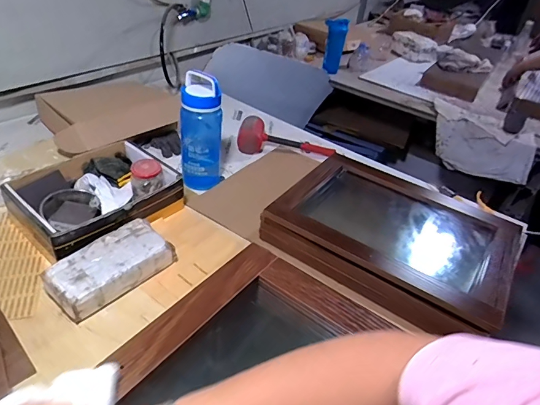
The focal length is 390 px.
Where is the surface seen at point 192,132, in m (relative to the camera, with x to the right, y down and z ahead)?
(-0.189, -0.171, 0.961)

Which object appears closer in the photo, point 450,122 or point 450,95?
point 450,122

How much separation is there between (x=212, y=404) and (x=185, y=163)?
78.2 centimetres

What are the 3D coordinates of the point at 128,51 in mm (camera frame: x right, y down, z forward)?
(-531, -567, 1466)

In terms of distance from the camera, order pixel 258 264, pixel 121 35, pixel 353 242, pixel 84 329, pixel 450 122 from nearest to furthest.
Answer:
pixel 258 264 < pixel 84 329 < pixel 353 242 < pixel 121 35 < pixel 450 122

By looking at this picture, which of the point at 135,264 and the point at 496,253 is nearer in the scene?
the point at 135,264

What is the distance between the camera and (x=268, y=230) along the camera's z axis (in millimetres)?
869

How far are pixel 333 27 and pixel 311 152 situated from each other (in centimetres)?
99.8

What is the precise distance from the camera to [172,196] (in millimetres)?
895

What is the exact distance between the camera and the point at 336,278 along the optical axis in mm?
826

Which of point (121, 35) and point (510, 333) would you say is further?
point (510, 333)

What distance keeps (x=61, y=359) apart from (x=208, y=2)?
152.9 cm

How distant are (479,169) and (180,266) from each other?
139.4 centimetres

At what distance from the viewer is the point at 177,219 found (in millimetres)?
898

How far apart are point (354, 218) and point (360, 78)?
1308mm

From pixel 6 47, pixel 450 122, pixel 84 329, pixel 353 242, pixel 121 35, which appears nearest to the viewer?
pixel 84 329

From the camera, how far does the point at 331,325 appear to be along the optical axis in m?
0.47

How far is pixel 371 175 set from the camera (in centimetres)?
104.8

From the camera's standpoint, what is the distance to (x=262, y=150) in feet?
4.21

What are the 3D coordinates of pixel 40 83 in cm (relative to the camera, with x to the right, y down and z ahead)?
(-73.3, -37.9, 124.4)

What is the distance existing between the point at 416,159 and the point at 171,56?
145.2 cm

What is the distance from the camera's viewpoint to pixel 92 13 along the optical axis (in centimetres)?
130.6

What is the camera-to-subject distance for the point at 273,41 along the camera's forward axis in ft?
7.28
